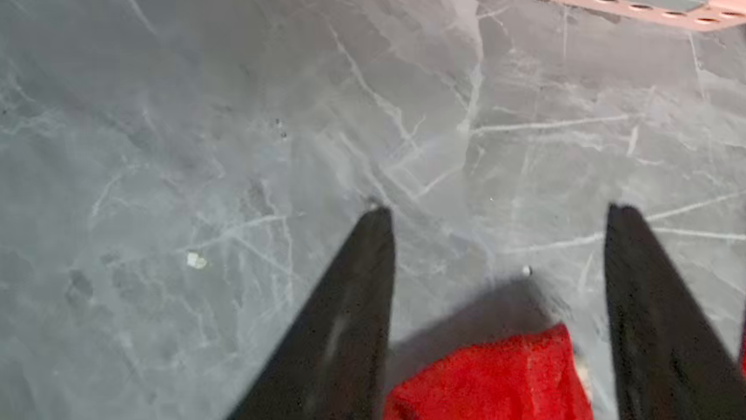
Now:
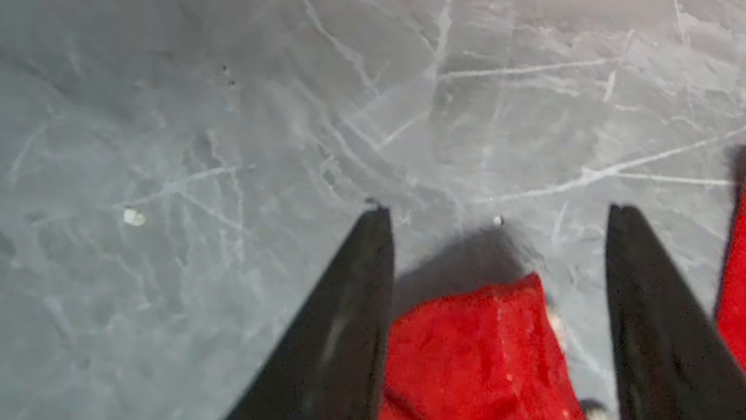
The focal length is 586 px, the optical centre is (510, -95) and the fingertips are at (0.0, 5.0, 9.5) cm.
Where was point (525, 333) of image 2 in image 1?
[553, 382]
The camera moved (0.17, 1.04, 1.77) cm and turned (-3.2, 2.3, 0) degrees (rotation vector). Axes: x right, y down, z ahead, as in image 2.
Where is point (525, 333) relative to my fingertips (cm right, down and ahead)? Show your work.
Same point in image 1: (553, 382)
Lens distortion: small
Without the rotation = (553, 382) rotated by (3.2, -2.3, 0) degrees = (528, 329)
Shift in y = 329 − 333 = -4 px, too small to triangulate
Estimated depth ≈ 17.6 cm
Right of the camera ≈ 0.5 cm
Down from the camera ≈ 12.1 cm
From the fingertips = (right, down, depth) − fingertips = (0.5, 12.1, 17.6) − (0.0, 5.0, 9.5) = (0.5, 7.1, 8.1) cm
Between the fingers? no
